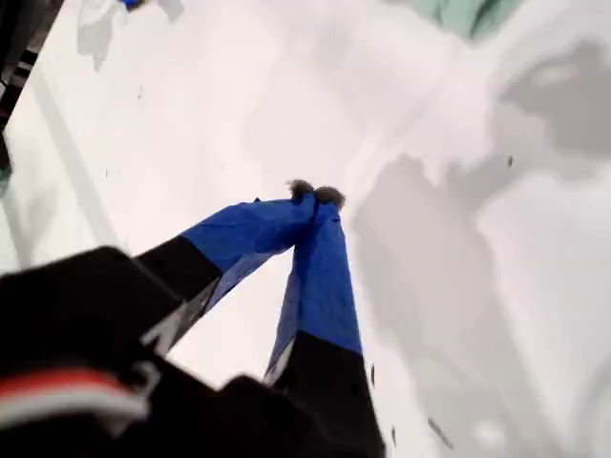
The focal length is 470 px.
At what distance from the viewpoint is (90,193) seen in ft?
1.464

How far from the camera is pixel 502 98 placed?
21.6 cm

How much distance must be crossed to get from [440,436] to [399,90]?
0.583 feet

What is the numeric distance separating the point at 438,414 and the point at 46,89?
484 millimetres

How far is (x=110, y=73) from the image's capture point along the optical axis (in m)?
0.420

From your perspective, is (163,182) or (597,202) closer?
(597,202)

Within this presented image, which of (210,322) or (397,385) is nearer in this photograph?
(397,385)

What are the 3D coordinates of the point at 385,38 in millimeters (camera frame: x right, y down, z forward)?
(44, -102, 251)

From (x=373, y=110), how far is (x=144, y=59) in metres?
0.225

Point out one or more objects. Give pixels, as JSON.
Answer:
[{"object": "t-shirt", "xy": [468, 12]}]

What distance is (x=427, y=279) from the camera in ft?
0.790

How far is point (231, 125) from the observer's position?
33.1cm

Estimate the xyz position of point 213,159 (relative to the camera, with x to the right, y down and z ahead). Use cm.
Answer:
(-6.5, -5.1, 34.2)

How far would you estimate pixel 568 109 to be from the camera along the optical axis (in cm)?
19.8

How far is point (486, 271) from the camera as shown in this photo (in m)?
0.219

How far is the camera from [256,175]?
316mm

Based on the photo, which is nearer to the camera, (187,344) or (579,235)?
(579,235)

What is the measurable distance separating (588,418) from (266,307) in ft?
0.606
